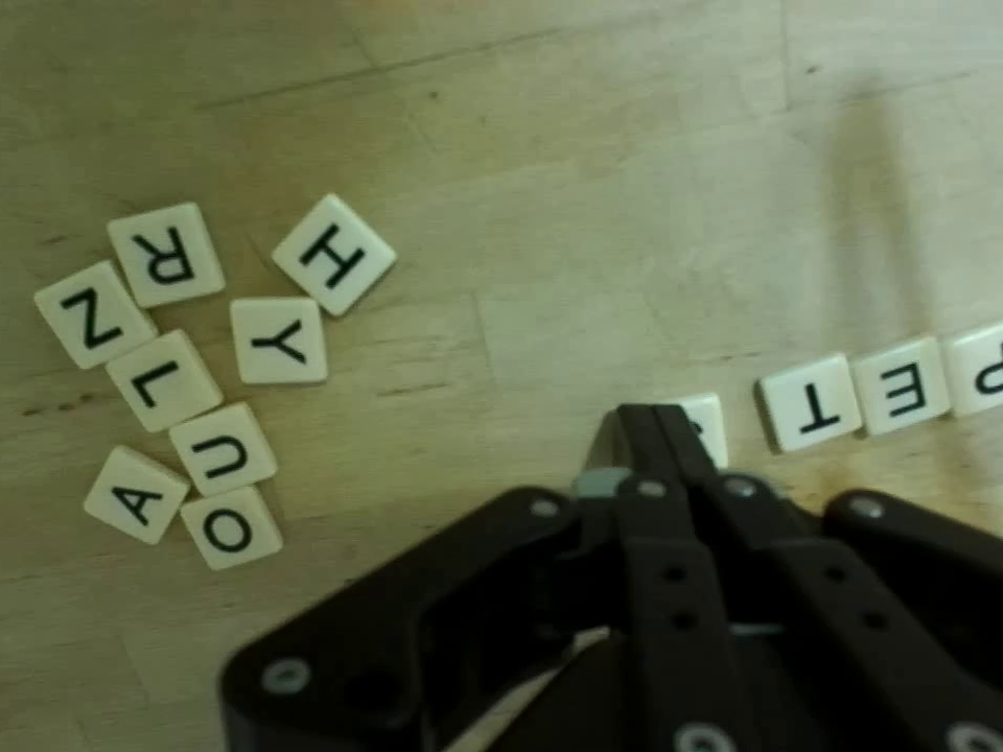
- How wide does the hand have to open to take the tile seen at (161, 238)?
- 19 mm
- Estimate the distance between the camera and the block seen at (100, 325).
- 163 mm
